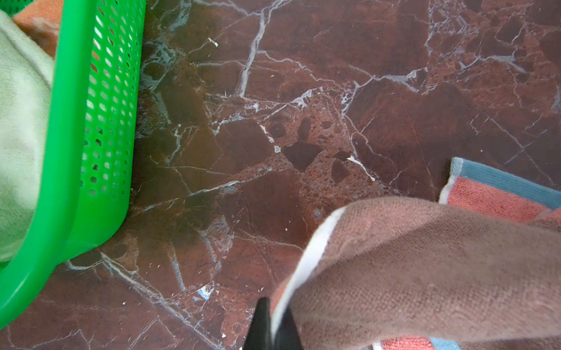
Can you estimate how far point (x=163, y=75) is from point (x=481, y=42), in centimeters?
Best guess: 27.9 cm.
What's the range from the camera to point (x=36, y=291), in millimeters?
99 mm.
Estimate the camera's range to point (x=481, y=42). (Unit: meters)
That's 0.207 m.
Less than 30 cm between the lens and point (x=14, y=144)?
Yes
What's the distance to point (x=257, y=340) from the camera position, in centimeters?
7.1 cm, roughly.
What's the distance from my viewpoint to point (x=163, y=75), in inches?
The depth is 8.4 in.
